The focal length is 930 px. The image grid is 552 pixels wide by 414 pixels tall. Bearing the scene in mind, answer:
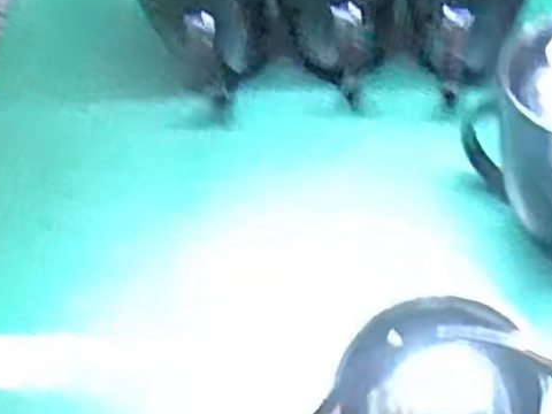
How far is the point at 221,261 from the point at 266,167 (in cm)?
9.3

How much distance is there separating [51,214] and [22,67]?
283 mm

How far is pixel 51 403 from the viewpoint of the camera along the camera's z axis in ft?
2.491

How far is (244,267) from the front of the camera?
81.9cm

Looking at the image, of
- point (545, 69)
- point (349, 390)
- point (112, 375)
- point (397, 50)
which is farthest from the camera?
point (397, 50)

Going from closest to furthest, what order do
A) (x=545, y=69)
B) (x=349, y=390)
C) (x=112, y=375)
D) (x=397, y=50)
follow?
(x=349, y=390) → (x=545, y=69) → (x=112, y=375) → (x=397, y=50)

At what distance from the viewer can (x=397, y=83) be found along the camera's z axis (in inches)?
34.26

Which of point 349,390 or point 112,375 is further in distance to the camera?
point 112,375

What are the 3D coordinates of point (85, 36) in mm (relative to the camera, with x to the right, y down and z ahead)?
(-212, -192, 1063)

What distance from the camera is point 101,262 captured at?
82.7 centimetres

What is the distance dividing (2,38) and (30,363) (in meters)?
0.425

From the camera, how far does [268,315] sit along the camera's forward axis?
80.7cm

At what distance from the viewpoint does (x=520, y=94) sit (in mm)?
691

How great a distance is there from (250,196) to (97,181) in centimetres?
13.6

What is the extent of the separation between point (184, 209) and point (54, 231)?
0.113 metres

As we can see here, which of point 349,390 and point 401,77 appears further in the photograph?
point 401,77

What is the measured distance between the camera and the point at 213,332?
803 millimetres

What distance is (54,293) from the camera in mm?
818

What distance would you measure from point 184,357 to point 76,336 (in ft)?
0.304

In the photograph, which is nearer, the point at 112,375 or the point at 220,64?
the point at 112,375

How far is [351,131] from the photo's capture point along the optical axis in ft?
2.766

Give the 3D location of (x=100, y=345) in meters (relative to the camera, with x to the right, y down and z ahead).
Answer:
(-0.147, 0.117, 0.802)

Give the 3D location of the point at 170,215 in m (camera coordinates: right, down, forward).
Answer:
(-0.092, 0.008, 0.832)
